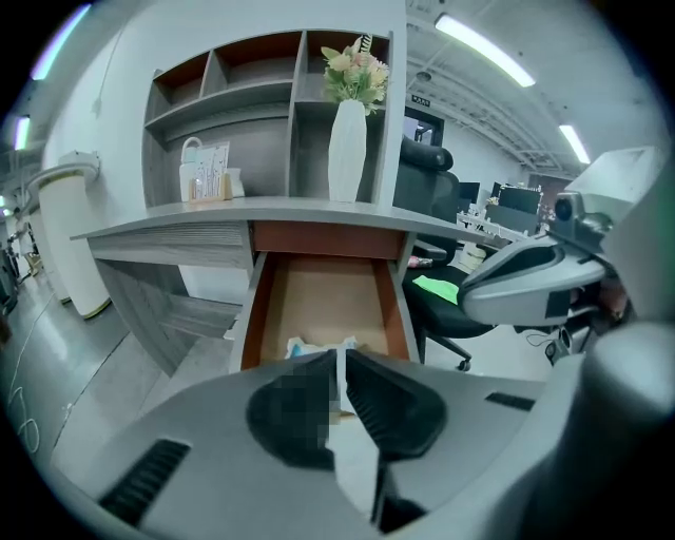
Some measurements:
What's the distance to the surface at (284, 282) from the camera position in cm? 25.2 centimeters
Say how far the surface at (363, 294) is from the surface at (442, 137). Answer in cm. 384.8 centimeters
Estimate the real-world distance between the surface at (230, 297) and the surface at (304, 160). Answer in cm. 60.1 centimeters
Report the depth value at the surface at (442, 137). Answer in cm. 222.3 centimeters
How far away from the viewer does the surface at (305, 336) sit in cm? 20.4 centimeters
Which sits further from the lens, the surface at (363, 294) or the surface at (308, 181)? the surface at (308, 181)
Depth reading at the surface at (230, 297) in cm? 58.8 centimeters
